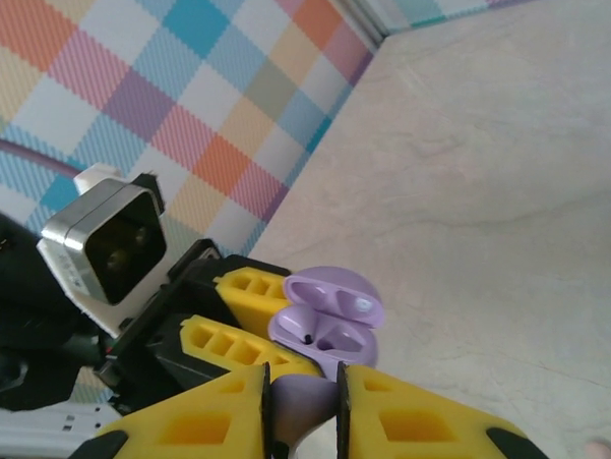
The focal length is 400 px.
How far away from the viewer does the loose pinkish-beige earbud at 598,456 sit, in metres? 0.279
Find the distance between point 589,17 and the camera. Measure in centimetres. 48.1
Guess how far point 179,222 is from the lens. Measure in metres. 0.739
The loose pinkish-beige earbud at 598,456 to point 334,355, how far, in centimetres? 25.2
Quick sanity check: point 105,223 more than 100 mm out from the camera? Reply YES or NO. YES
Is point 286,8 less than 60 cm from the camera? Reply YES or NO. NO
